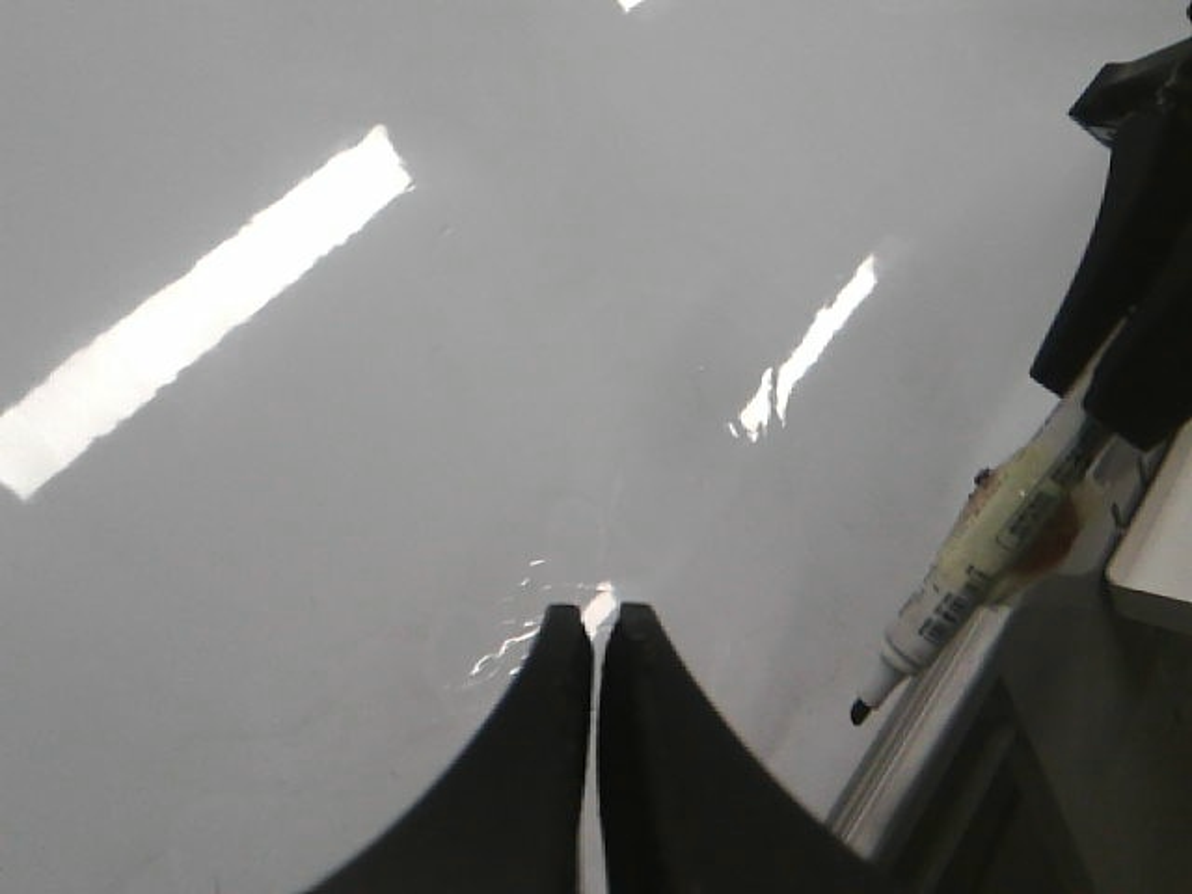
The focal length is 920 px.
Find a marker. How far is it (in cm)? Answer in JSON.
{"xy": [1015, 498], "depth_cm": 23.2}
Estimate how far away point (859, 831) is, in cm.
29.8
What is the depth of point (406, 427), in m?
0.32
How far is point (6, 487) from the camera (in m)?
0.28
